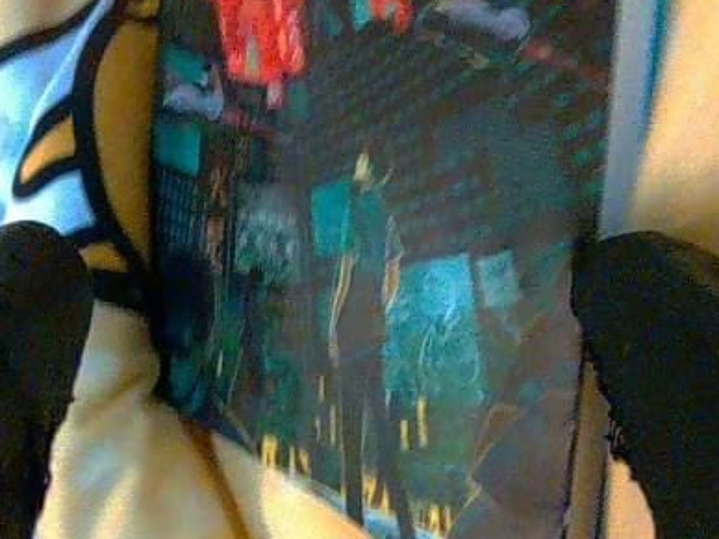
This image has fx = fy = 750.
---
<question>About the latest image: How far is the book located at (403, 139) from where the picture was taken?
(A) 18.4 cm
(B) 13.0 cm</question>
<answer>B</answer>
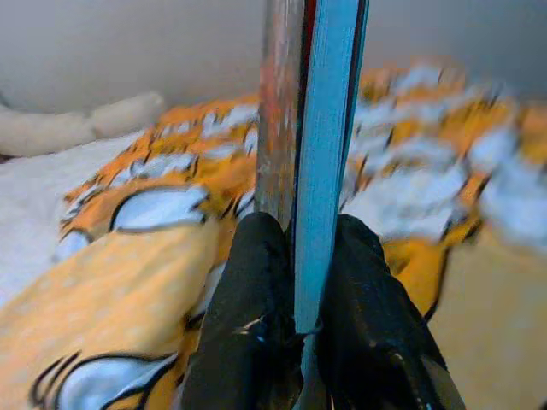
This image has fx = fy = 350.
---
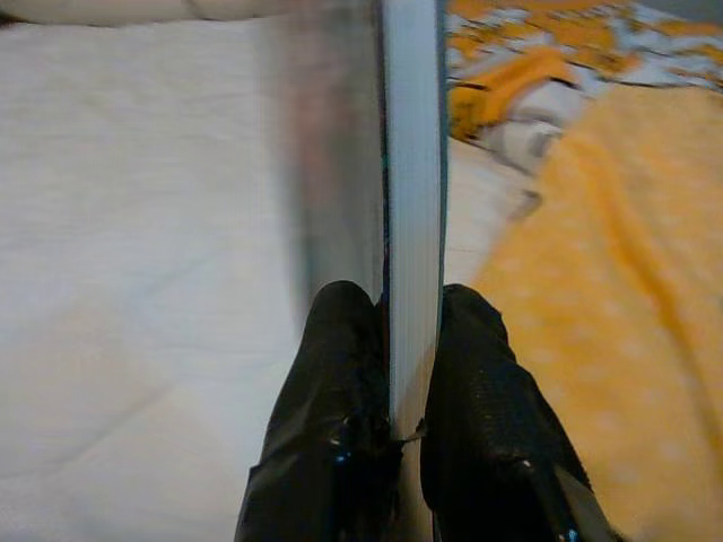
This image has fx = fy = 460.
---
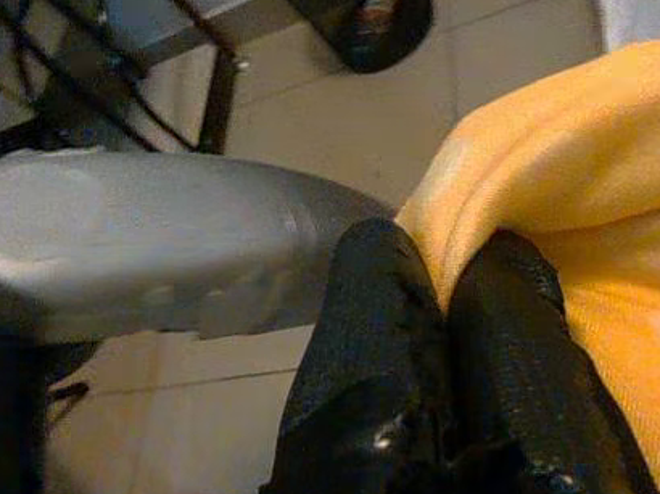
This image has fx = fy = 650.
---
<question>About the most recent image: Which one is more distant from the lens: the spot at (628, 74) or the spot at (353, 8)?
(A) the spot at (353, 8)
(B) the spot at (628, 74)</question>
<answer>A</answer>
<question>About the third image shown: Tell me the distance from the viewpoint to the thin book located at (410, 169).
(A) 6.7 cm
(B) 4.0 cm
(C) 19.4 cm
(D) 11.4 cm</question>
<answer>A</answer>
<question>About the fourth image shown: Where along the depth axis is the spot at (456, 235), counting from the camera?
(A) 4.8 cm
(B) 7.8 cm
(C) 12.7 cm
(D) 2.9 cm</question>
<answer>B</answer>
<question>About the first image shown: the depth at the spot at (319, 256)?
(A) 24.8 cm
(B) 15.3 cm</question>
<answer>B</answer>
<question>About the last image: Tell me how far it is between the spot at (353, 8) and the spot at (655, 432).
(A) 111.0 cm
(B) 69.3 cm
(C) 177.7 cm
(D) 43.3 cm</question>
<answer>A</answer>
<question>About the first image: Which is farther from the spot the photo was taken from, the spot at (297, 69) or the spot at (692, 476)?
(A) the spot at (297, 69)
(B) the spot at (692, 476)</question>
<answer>A</answer>
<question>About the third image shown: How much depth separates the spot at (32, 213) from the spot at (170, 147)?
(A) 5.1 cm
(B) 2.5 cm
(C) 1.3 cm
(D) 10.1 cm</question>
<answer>D</answer>
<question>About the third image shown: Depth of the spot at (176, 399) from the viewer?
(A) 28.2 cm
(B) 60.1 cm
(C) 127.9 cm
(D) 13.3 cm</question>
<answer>A</answer>
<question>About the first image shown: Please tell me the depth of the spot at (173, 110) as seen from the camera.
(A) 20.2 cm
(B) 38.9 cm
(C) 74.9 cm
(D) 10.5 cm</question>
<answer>A</answer>
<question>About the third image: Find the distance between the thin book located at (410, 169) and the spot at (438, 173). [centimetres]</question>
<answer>0.4 cm.</answer>
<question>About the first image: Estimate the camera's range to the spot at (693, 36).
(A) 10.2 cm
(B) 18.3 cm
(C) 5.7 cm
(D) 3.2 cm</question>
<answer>A</answer>
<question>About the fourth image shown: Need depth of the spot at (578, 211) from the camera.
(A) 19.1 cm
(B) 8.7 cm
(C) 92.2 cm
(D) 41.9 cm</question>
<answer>B</answer>
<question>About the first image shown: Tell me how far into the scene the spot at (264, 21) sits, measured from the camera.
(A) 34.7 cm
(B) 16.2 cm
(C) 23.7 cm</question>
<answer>B</answer>
